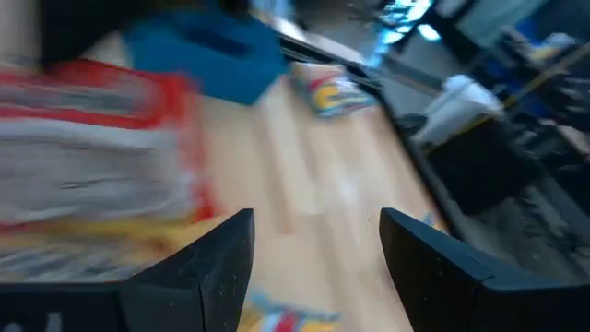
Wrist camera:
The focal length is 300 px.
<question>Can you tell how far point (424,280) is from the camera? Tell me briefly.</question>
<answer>Around 0.08 m.</answer>
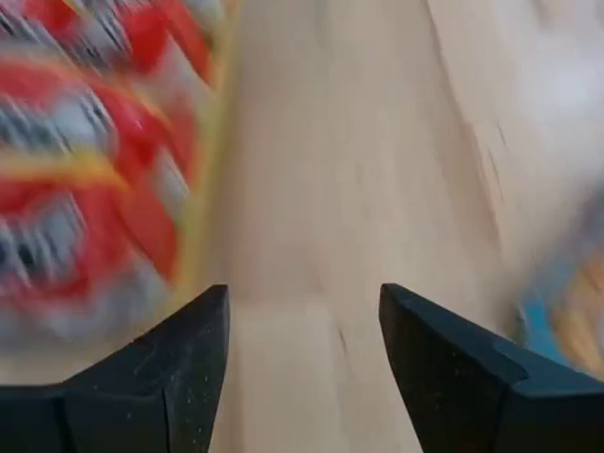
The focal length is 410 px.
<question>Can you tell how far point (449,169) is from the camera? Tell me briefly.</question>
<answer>Around 0.22 m.</answer>
